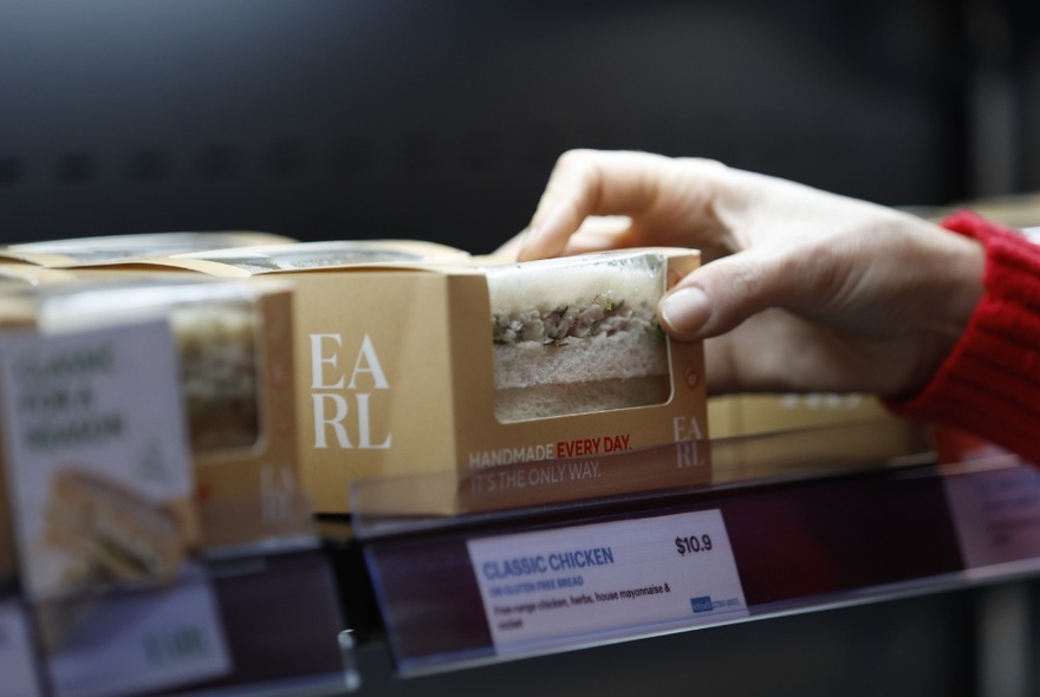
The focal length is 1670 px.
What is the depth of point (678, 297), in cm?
74.6
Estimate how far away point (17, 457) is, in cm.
59.5
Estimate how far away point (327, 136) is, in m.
1.072
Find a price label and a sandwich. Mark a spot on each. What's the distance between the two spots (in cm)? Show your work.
Price label: pixel (608, 579), depth ≈ 67.9 cm
Sandwich: pixel (577, 336), depth ≈ 73.7 cm
Gap in the image plane ≈ 10.0 cm
Depth gap = 73.7 − 67.9 = 5.8 cm
Straight-line distance = √(gap in the image plane² + depth gap²) = √(10.0² + 5.8²) = 11.6 cm
